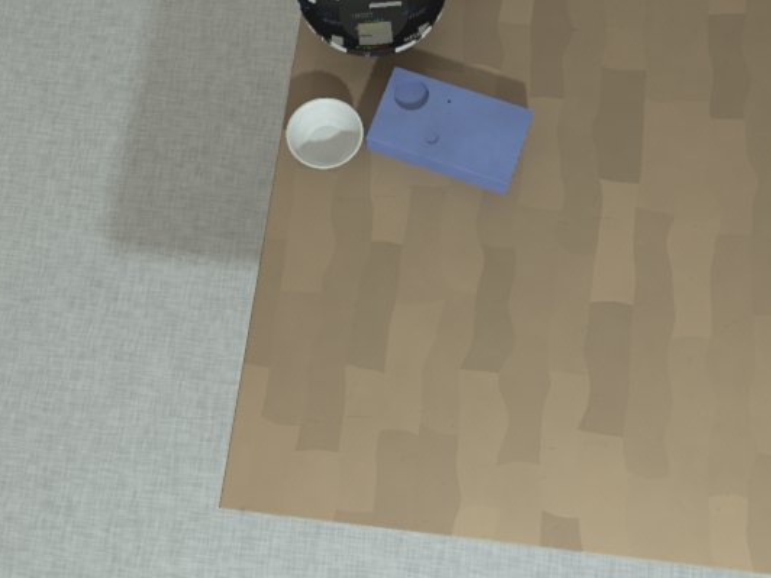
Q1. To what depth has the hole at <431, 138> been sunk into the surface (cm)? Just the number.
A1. 0.3

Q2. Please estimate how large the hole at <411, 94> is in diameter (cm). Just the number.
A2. 4.5

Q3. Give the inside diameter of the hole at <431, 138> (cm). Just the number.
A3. 1.7

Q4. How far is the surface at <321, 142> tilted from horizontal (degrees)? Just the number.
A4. 0

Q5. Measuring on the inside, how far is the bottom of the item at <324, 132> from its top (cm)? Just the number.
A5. 3.5

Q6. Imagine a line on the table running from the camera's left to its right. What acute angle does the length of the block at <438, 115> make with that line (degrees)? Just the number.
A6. 20

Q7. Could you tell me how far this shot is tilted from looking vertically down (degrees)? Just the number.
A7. 14

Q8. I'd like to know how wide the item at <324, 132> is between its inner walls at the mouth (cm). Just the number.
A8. 9.1

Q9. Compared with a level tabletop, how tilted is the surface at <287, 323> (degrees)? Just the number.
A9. 0

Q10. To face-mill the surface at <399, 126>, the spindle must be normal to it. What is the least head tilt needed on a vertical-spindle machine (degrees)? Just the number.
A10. 0

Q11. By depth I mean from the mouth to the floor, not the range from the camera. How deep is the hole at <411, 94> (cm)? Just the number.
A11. 1.0

